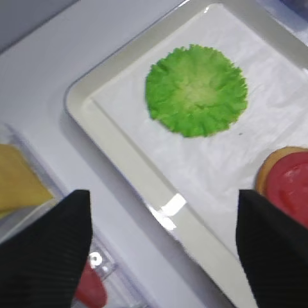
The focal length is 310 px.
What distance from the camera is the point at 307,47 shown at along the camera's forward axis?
336mm

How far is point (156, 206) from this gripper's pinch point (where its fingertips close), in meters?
0.203

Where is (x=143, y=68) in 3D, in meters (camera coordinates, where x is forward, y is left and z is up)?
(0.366, 0.012, 0.100)

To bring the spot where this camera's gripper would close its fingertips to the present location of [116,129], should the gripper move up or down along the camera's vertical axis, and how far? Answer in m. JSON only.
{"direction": "up", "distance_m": 0.050}

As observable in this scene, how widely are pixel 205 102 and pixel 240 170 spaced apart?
8.4cm

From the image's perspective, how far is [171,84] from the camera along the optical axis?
0.355 metres

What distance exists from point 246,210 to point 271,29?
1.035 feet

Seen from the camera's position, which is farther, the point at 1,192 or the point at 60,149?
the point at 60,149

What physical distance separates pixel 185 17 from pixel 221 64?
75 mm

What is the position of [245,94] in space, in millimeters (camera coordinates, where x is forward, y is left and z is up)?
(345, -102, 66)

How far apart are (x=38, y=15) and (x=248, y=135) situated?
29.1 centimetres

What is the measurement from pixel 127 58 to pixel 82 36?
7.2 centimetres

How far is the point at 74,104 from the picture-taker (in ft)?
1.142

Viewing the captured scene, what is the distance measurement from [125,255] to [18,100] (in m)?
0.214

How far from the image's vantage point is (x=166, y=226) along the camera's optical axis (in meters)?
0.309

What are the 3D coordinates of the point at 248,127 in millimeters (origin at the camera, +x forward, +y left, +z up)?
(336, -102, 29)

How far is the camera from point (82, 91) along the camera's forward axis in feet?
1.154

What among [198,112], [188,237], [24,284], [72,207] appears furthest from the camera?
[198,112]

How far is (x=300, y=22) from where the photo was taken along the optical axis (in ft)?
1.218

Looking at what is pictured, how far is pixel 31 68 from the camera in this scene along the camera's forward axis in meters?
0.379

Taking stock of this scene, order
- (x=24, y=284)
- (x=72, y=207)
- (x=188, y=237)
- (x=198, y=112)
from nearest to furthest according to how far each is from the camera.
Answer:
(x=24, y=284) < (x=72, y=207) < (x=188, y=237) < (x=198, y=112)

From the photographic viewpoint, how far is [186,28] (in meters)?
0.376

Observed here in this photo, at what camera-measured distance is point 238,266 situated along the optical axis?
0.301 meters

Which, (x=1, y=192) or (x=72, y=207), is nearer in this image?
(x=72, y=207)

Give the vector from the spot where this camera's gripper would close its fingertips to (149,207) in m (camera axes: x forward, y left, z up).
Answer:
(0.182, 0.009, -0.030)

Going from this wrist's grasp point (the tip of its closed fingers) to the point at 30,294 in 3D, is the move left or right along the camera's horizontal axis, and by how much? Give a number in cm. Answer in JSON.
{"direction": "left", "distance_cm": 3.2}
